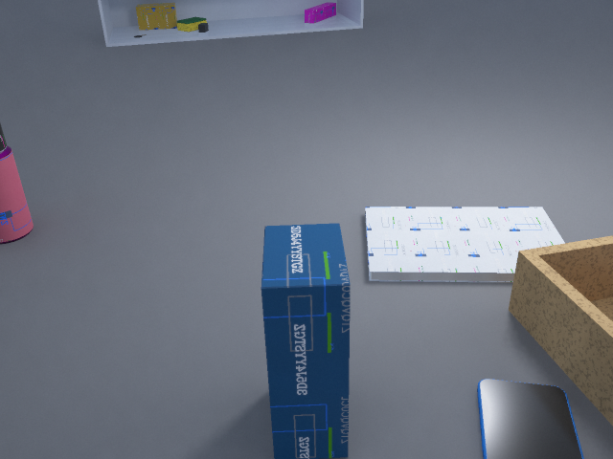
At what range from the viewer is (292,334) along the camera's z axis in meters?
0.412

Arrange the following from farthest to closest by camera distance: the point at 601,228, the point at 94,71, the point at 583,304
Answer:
the point at 94,71 > the point at 601,228 > the point at 583,304

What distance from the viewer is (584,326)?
516 mm

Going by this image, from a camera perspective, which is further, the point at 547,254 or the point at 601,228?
the point at 601,228

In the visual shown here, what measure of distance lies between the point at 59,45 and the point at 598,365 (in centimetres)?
188.1

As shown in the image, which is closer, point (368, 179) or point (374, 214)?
point (374, 214)

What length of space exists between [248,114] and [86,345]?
741 mm

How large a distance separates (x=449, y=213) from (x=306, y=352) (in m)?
0.446

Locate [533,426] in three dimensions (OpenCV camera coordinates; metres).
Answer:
(0.188, 0.163, 0.489)

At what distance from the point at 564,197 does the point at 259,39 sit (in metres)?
1.289

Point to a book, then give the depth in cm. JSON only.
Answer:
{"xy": [452, 242], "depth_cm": 73.9}

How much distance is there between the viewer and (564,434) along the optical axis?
0.481 meters

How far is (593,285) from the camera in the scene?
24.93 inches

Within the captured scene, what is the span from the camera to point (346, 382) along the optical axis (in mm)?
436

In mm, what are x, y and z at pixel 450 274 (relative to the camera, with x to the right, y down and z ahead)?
(167, 53, 685)

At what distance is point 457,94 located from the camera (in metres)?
1.330

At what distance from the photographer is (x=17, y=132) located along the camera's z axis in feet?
3.876

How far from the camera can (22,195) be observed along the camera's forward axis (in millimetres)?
792
